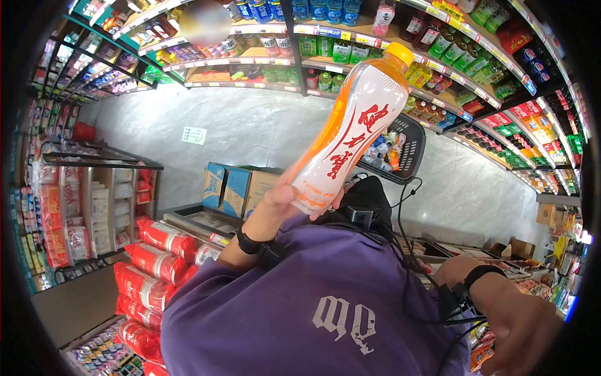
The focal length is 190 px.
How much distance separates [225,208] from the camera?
84.7 cm

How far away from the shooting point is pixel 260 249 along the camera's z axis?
1.140 feet

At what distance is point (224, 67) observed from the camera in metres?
1.229

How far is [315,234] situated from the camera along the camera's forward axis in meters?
0.371

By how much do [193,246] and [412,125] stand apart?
123.3cm

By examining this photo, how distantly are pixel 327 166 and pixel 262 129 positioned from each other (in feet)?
4.336

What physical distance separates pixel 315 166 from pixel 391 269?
0.260 m

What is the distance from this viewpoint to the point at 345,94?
0.169m

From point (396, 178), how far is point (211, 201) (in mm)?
964

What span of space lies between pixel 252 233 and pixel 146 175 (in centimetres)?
154.3

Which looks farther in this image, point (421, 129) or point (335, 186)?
point (421, 129)

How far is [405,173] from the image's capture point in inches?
40.08

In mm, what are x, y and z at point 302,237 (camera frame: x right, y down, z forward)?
(2, 101, 374)

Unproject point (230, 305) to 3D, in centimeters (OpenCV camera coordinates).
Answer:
(-9.2, 15.4, 20.3)

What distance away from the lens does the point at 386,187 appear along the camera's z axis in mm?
1432

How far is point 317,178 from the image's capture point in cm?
20.9

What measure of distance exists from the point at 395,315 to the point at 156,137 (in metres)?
2.104

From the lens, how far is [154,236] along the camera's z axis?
0.508 meters

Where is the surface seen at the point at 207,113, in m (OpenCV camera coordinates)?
(-0.772, -0.595, 1.349)
